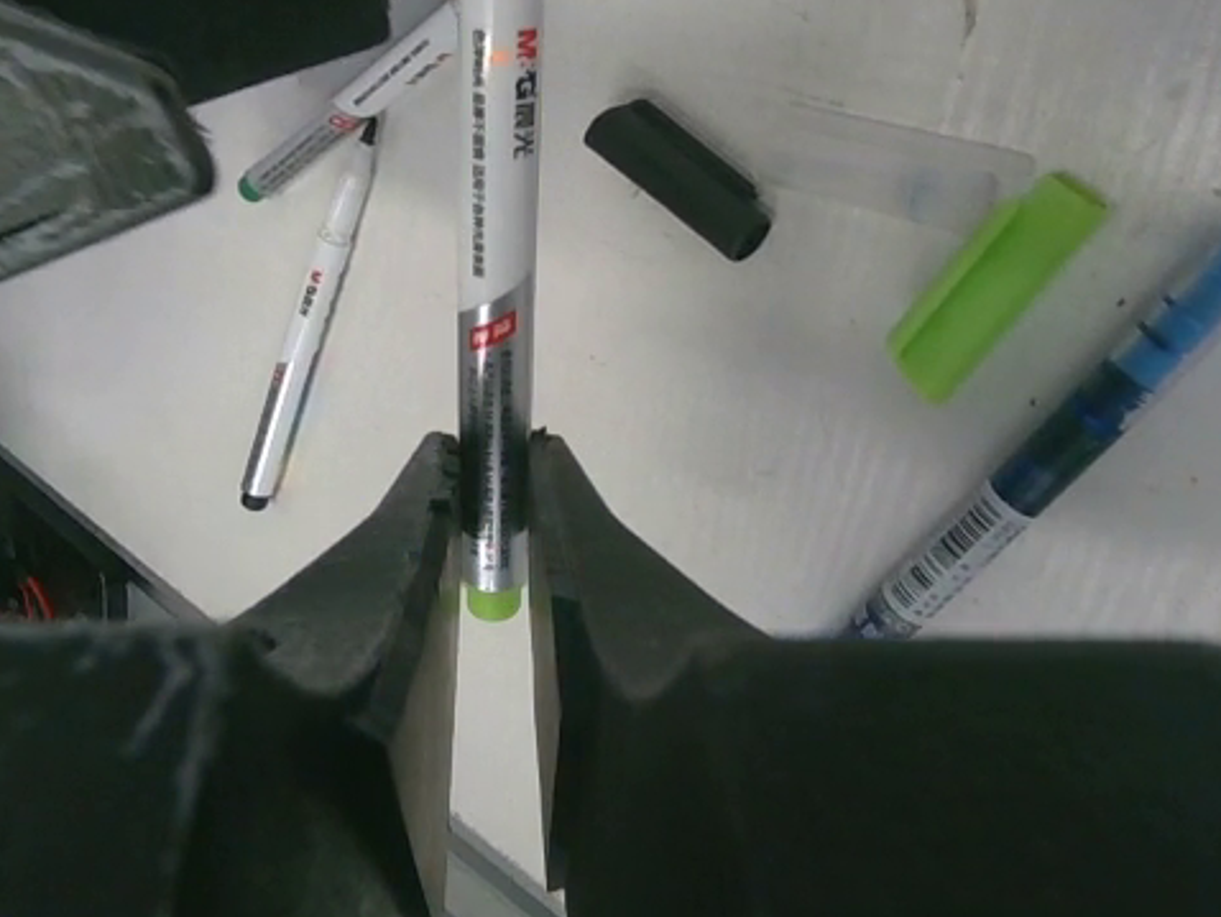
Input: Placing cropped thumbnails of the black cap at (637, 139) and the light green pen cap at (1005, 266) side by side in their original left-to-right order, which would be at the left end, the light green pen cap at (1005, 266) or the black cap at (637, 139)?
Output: the black cap
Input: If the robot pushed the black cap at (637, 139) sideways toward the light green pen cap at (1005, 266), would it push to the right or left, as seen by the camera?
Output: right
